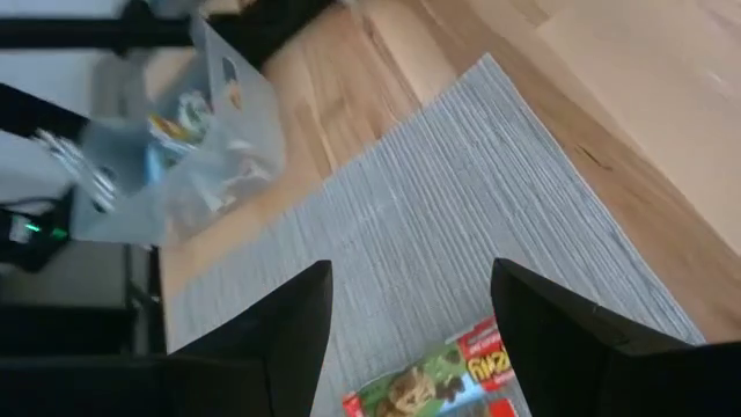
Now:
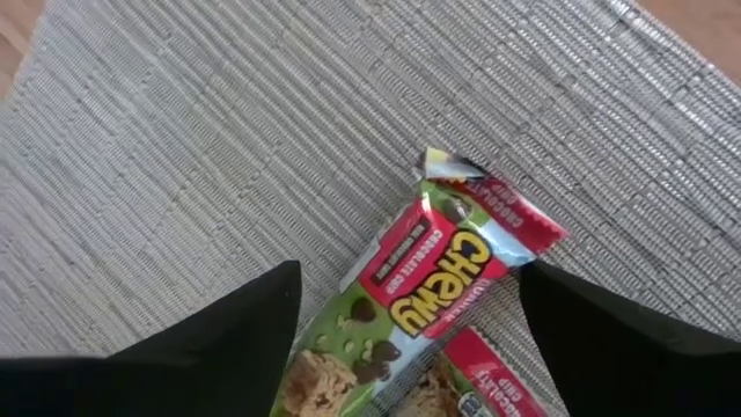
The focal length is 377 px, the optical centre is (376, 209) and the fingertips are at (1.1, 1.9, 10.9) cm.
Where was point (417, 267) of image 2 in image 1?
[490, 345]
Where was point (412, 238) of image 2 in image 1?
[491, 330]
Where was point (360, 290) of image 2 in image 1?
[456, 346]
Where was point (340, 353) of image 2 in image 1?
[433, 375]
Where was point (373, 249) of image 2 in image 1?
[468, 329]
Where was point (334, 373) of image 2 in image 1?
[425, 385]
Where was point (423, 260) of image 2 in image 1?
[493, 343]
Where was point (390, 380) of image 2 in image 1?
[453, 406]
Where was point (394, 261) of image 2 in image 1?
[479, 338]
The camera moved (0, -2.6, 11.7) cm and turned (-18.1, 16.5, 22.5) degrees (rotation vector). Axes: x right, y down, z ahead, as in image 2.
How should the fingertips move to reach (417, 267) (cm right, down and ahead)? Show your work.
In image 1: (490, 345)
Lens distortion: small
Without the rotation = (490, 345) rotated by (18.1, -16.5, -22.5) degrees = (394, 191)
Parallax in y = 191 - 267 = -76 px
Pixels from centre = 191 - 209 = -18 px
Depth = (focal length * move down - pixels from centre * move ahead) / parallax = (377 * (-2.6) - (-18) * 11.7) / (-76) = (-980.2 - (-210.6)) / (-76) = -769.6 / (-76) = 10.1 cm
Right of the camera = (x - centre x) * depth / focal length = (417 - 376) * 10.1 / 377 = 1.1 cm
Down from the camera = (y - centre y) * depth / focal length = (267 - 209) * 10.1 / 377 = 1.6 cm
Offset = (right, down, depth) - fingertips = (1.1, 1.6, 10.1) - (1.1, 1.9, 10.9) = (0.0, -0.3, -0.8) cm
Would closing now pinch that exact spot? yes
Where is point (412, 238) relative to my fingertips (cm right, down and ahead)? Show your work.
In image 1: (491, 330)
Lens distortion: small
Without the rotation = (491, 330) rotated by (18.1, -16.5, -22.5) degrees = (391, 178)
Parallax in y = 178 - 238 = -60 px
Pixels from centre = 178 - 209 = -31 px
Depth = (focal length * move down - pixels from centre * move ahead) / parallax = (377 * (-2.6) - (-31) * 11.7) / (-60) = (-980.2 - (-362.7)) / (-60) = -617.5 / (-60) = 10.3 cm
Right of the camera = (x - centre x) * depth / focal length = (412 - 376) * 10.3 / 377 = 1.0 cm
Down from the camera = (y - centre y) * depth / focal length = (238 - 209) * 10.3 / 377 = 0.8 cm
Offset = (right, down, depth) - fingertips = (1.0, 0.8, 10.3) - (1.1, 1.9, 10.9) = (-0.1, -1.1, -0.6) cm
Would closing now pinch that exact spot? maybe
